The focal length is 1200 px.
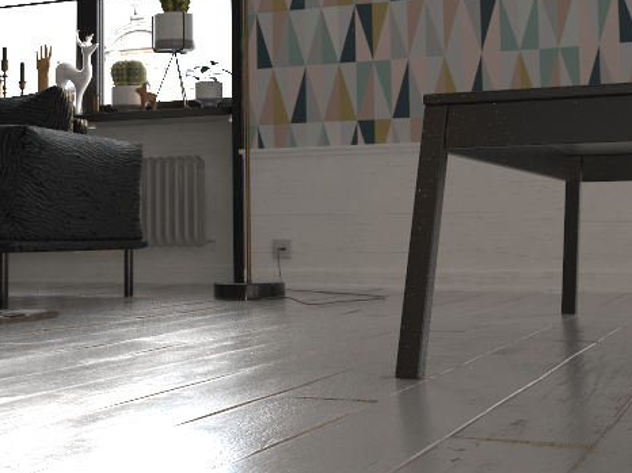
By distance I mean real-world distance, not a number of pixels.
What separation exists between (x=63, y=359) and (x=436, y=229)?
0.75 m

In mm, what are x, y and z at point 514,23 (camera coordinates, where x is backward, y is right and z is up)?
(-4820, 789, 849)

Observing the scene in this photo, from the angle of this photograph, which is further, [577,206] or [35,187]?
[35,187]

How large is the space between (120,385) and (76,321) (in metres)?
1.38

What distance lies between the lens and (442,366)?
2130 millimetres

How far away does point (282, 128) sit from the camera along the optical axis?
5.16 metres

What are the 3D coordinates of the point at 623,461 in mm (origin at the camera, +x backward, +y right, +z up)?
(-1261, 303, -221)

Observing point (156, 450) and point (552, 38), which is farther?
point (552, 38)

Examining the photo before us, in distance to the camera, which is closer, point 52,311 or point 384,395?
point 384,395

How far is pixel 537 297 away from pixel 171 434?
3.12m

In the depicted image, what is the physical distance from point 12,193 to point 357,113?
178cm

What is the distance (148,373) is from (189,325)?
108cm

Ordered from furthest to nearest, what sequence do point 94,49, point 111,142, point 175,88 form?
point 175,88 → point 94,49 → point 111,142

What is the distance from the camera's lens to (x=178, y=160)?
5.54 metres

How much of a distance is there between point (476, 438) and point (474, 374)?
0.62 metres

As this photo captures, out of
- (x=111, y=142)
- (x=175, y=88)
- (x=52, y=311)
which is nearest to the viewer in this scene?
(x=52, y=311)

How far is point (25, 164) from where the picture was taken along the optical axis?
147 inches

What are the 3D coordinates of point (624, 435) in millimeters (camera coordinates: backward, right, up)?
(-1419, 343, -221)

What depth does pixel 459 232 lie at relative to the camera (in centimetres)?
490

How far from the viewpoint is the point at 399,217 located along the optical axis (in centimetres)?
498

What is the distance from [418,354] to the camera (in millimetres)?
1934

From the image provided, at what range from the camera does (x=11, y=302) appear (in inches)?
161

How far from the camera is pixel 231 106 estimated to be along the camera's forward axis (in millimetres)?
5241
